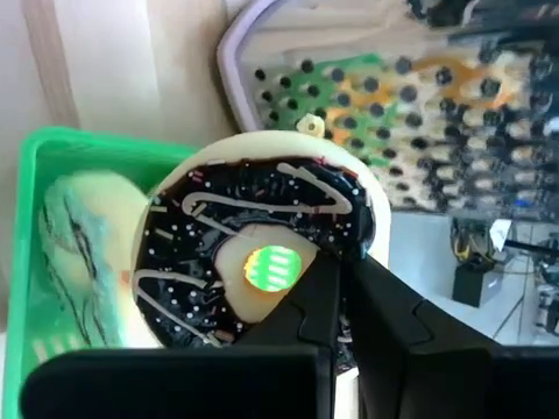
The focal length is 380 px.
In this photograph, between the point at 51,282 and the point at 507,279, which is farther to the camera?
the point at 507,279

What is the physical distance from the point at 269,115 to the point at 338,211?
14.1cm

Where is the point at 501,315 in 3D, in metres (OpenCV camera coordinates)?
(2.204, 1.061, 3.553)

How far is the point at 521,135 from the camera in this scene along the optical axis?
143 millimetres

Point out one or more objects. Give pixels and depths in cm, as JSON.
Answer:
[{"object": "doughnut", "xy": [253, 262], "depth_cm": 10.8}, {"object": "basket", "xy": [59, 233], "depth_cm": 14.9}]

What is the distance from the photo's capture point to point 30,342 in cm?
15.4

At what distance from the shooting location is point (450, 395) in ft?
0.14

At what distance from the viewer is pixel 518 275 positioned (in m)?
3.71

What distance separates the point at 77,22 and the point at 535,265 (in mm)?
4711

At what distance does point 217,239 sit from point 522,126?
0.12 meters

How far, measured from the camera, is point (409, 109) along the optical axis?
16.7 centimetres

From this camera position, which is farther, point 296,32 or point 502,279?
point 502,279

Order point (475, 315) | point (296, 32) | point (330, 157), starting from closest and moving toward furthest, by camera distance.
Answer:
point (330, 157)
point (296, 32)
point (475, 315)

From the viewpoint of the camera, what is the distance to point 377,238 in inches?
4.06

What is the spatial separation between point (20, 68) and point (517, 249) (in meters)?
4.12

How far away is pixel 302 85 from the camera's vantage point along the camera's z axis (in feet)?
0.66

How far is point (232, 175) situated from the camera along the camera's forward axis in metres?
0.10

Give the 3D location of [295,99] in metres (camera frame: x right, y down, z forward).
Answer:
(0.009, -0.061, 0.208)
